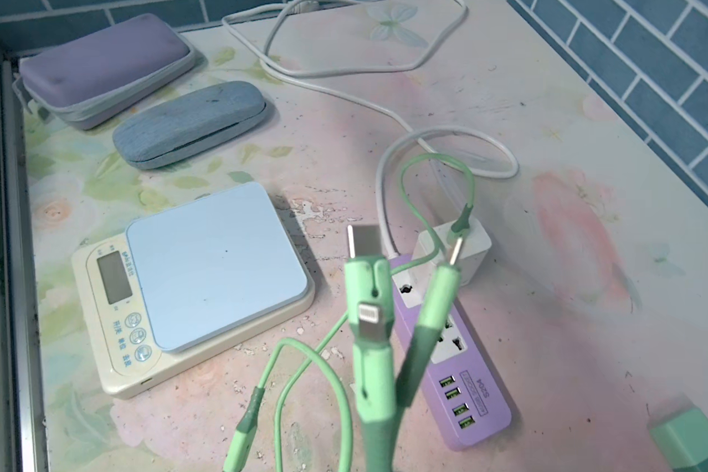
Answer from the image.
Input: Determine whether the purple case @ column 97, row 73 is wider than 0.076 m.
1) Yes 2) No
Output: 1)
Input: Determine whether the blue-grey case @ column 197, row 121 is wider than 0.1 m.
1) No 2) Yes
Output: 1)
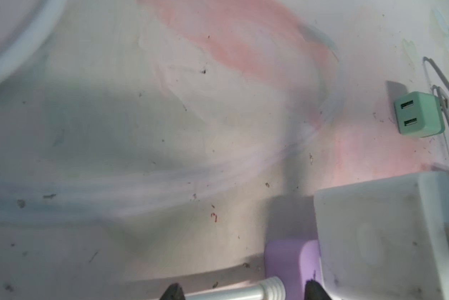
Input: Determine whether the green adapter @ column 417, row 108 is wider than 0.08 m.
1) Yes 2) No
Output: 2)
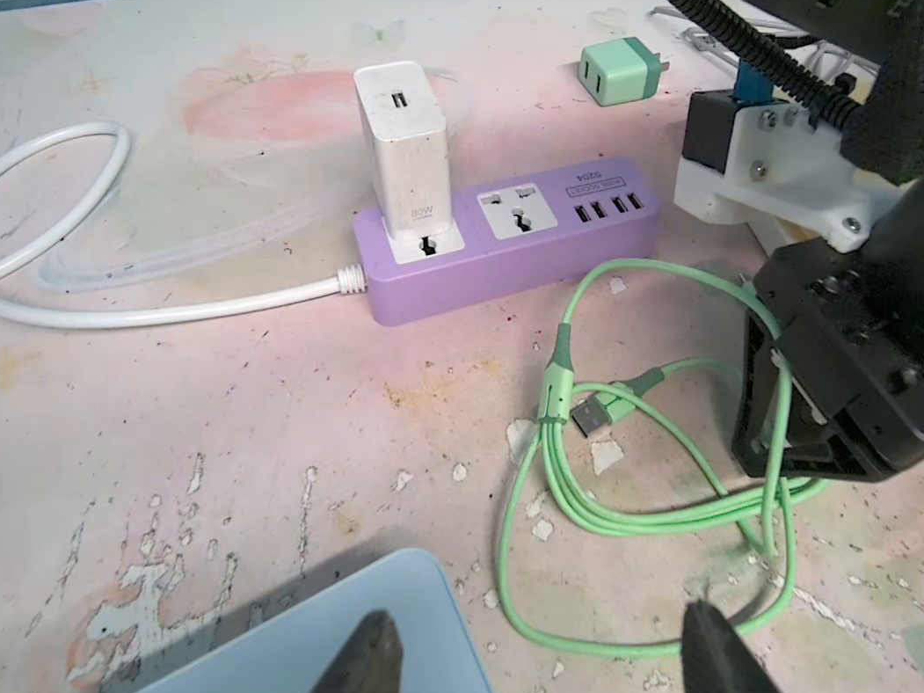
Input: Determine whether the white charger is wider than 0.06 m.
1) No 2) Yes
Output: 1)
